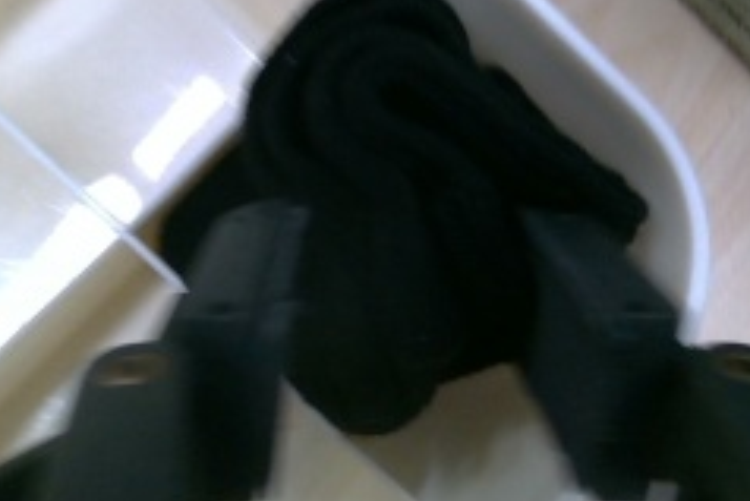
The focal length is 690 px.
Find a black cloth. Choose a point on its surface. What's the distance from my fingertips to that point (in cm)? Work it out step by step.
Where the fingertips would meet: pixel (396, 256), depth: about 11.4 cm
Black cloth: pixel (398, 140), depth: about 9.0 cm
Forward = object depth - fingertip depth = 9.0 - 11.4 = -2.4 cm
Right of the fingertips: about -0.2 cm
Down from the fingertips: about -1.7 cm
Total distance = sqrt(forward^2 + right^2 + down^2) = sqrt((-2.4)^2 + (-0.2)^2 + (-1.7)^2) = 2.9 cm
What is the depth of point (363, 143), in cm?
9.1
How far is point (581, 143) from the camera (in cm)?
10.2
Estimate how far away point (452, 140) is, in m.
0.093
